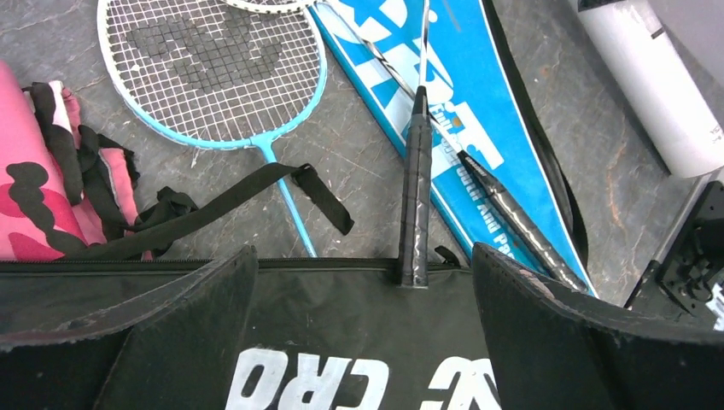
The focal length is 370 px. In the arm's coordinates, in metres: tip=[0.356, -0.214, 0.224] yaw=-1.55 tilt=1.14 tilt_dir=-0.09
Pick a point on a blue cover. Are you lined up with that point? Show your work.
Blue cover: at (474, 107)
Spot straight below the gripper: (318, 277)
Offset right in the picture: about 0.176 m
Offset up in the picture: about 0.195 m
Picture right, in the arm's axes = (cos(yaw), sin(yaw)) = (cos(-1.55), sin(-1.55)) = (0.021, -1.000)
Picture up, in the arm's axes = (-sin(yaw), cos(yaw)) = (1.000, 0.021)
Move = offset right * picture right + offset up * picture up = 0.176 * (0.021, -1.000) + 0.195 * (1.000, 0.021) = (0.199, -0.172) m
Target = tip + move = (0.356, -0.214) + (0.199, -0.172) = (0.555, -0.386) m
Length of the move = sqrt(0.199^2 + (-0.172)^2) = 0.263 m
Lined up (within 0.02 m)? 0.263 >= 0.02, so no
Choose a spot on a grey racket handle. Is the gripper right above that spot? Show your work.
Grey racket handle: at (418, 158)
Spot straight below the gripper: (318, 277)
Offset right in the picture: about 0.089 m
Offset up in the picture: about 0.109 m
Picture right, in the arm's axes = (cos(yaw), sin(yaw)) = (cos(-1.55), sin(-1.55)) = (0.021, -1.000)
Picture up, in the arm's axes = (-sin(yaw), cos(yaw)) = (1.000, 0.021)
Move = offset right * picture right + offset up * picture up = 0.089 * (0.021, -1.000) + 0.109 * (1.000, 0.021) = (0.111, -0.087) m
Target = tip + move = (0.356, -0.214) + (0.111, -0.087) = (0.467, -0.301) m
Length of the move = sqrt(0.111^2 + (-0.087)^2) = 0.141 m
Lined up (within 0.02 m)? 0.141 >= 0.02, so no
